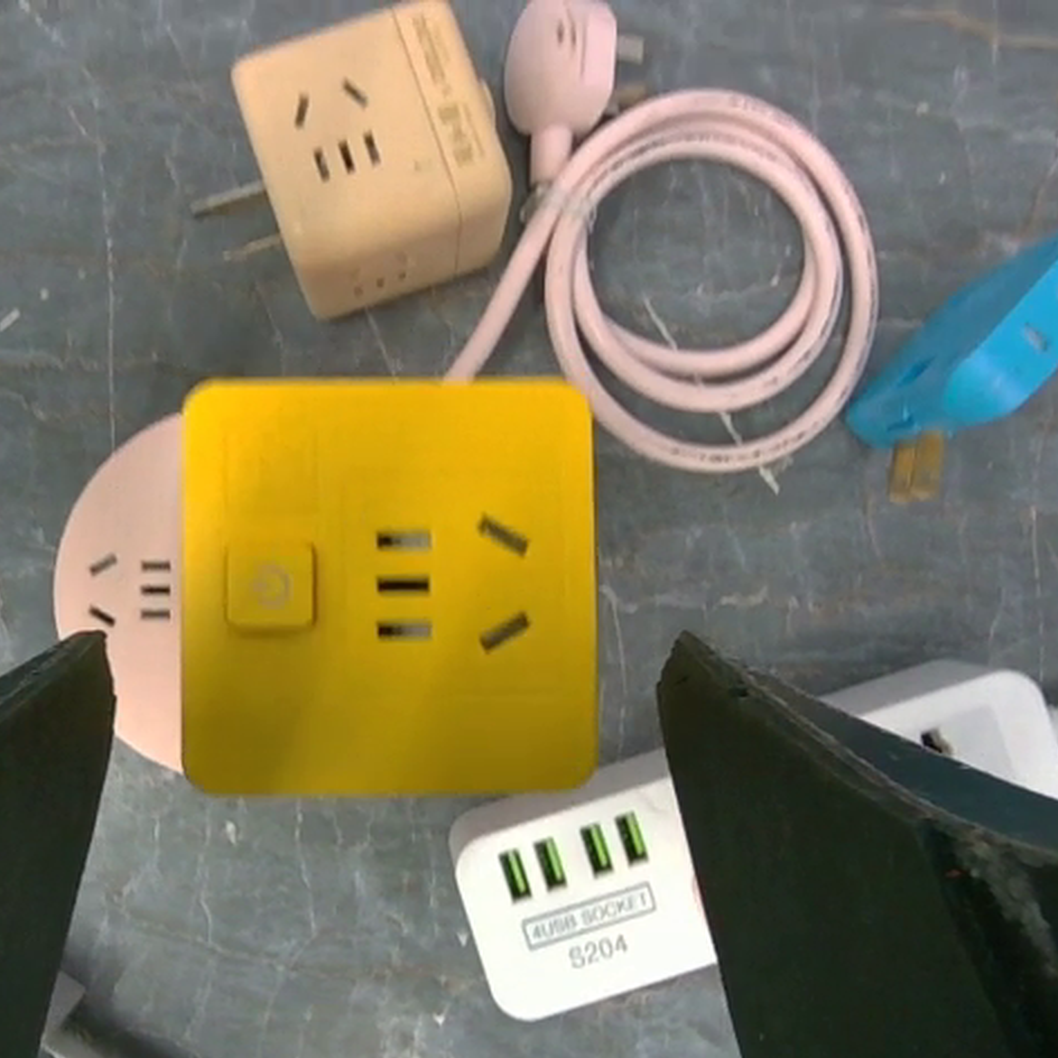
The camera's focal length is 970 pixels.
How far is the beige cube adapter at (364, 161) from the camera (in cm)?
23.5
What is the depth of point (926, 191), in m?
0.286
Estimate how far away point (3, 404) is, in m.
0.288
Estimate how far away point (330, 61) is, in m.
0.234
